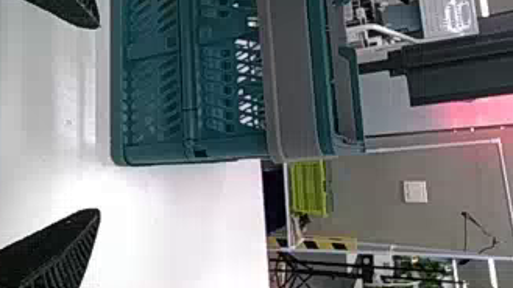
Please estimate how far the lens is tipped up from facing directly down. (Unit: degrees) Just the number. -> 68
